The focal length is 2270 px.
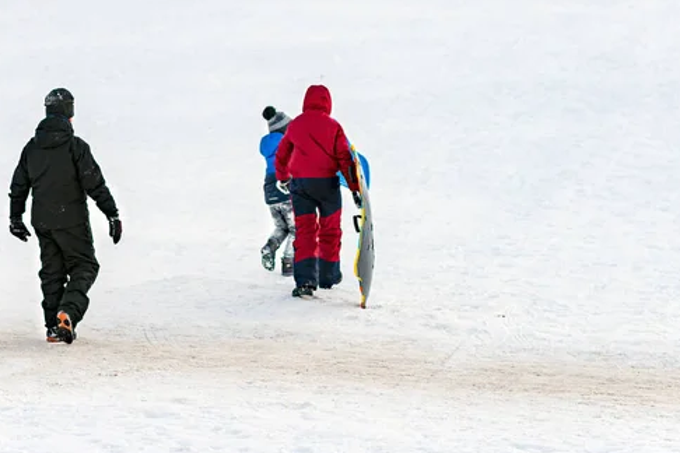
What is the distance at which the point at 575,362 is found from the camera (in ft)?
54.1

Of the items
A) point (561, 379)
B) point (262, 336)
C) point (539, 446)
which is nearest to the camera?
point (539, 446)

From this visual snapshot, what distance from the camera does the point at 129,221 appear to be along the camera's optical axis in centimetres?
2864

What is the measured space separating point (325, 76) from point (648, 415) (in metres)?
27.4

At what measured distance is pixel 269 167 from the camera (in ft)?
73.4

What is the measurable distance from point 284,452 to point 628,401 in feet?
11.1

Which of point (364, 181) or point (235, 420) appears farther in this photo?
point (364, 181)

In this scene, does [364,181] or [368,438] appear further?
[364,181]

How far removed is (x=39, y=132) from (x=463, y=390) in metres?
4.31

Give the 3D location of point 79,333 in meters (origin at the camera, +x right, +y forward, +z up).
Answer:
(-2.08, 18.12, -0.85)

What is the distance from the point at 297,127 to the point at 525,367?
4562 mm

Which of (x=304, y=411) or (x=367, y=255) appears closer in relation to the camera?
(x=304, y=411)

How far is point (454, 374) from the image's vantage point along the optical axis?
50.7 feet

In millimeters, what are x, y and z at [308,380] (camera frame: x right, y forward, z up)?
(-204, 14706, -1002)

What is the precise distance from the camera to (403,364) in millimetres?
16034

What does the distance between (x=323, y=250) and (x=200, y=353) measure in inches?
152

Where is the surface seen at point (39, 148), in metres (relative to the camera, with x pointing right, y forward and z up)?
(-2.23, 16.88, 0.58)

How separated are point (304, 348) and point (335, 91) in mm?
21483

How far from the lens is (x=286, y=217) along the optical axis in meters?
22.9

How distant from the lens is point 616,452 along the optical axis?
1115 cm

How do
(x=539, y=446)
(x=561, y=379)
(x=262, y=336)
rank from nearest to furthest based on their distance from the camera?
(x=539, y=446), (x=561, y=379), (x=262, y=336)

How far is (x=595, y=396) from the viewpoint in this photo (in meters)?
14.2

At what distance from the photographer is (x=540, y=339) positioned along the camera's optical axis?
18115mm
